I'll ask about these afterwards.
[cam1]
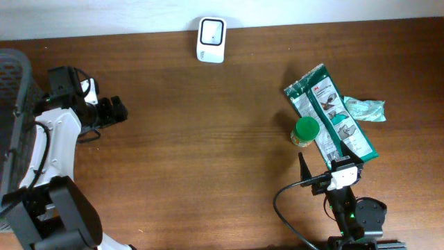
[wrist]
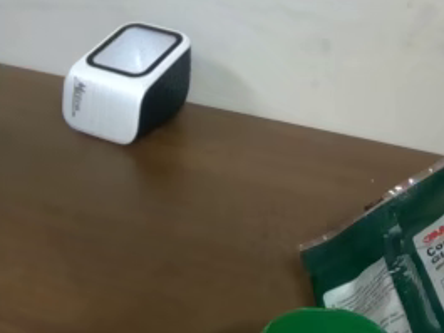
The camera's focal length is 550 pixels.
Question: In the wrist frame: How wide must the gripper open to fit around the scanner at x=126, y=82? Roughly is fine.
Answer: 12 centimetres.

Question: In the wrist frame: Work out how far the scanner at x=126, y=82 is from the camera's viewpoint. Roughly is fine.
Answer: 51 centimetres.

